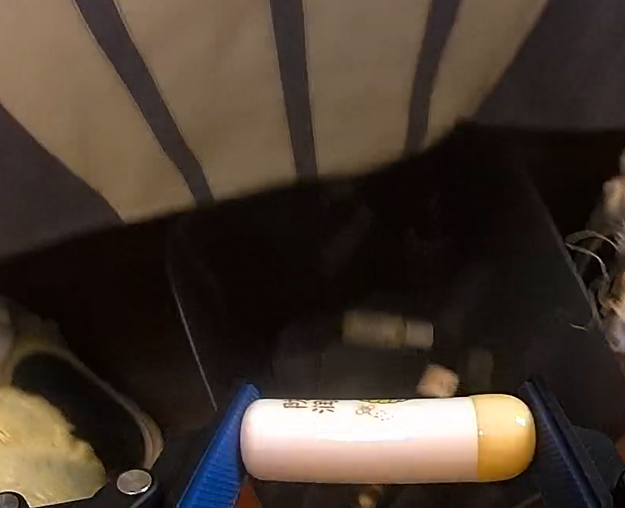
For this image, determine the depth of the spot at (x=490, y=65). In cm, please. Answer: The depth is 18.4 cm.
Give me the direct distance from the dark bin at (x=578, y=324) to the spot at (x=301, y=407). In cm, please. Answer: Straight line: 19.3 cm.
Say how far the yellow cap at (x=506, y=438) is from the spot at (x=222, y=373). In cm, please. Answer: About 15.7 cm.
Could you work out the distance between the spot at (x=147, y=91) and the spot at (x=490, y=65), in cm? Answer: Estimated: 13.8 cm.
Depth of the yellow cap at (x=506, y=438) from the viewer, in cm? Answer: I'd say 9.1 cm.
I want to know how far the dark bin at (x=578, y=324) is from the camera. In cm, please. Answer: It's roughly 23.0 cm from the lens.
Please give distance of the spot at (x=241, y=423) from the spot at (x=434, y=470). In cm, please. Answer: Roughly 4.4 cm.
